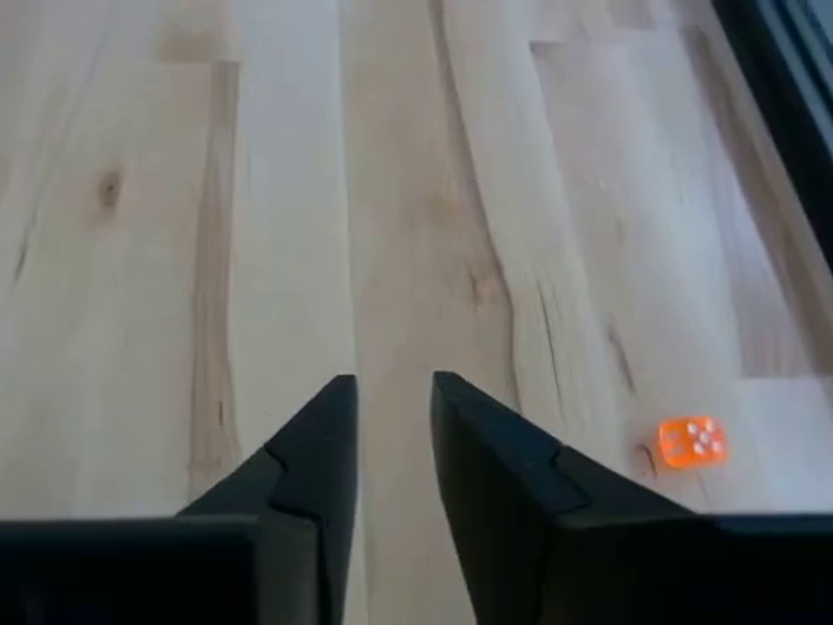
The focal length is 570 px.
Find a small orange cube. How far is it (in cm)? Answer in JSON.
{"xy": [691, 434], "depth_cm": 18.5}
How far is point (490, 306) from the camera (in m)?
0.20
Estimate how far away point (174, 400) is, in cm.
18.4
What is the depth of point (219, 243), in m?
0.21
